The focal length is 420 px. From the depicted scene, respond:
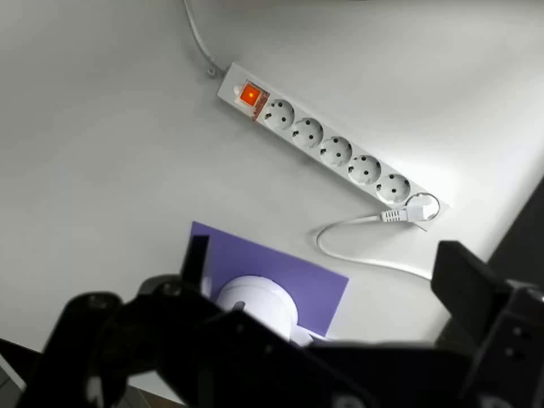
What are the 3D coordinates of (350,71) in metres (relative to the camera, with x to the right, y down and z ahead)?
(0.097, -0.165, 0.524)

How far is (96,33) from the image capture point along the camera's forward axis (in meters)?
0.58

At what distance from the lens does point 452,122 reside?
52.2 centimetres

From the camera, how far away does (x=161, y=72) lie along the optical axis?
57.7 cm

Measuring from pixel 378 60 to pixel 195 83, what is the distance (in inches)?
9.50

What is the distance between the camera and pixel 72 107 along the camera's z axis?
0.63m

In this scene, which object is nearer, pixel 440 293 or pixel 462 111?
pixel 440 293

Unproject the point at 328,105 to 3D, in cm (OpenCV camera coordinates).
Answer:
(7.2, -12.8, 54.6)

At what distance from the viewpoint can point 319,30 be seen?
0.51 metres

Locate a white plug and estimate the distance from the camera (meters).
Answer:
[422,207], 0.515 meters

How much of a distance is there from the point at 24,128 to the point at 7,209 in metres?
0.18

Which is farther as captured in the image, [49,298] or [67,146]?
[49,298]

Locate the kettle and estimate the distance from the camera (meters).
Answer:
(259, 301), 0.621 meters

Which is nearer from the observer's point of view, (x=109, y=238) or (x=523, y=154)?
(x=523, y=154)

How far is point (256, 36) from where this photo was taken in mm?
532

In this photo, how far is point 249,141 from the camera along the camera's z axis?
58.8 cm

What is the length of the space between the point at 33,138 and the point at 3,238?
9.51 inches

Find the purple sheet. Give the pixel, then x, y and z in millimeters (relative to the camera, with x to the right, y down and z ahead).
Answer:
(300, 277), at (44, 115, 653)

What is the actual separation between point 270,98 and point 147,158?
0.23 meters

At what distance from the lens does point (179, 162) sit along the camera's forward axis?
0.63 meters

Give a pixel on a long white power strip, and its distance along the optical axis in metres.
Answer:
(322,140), 0.525 metres
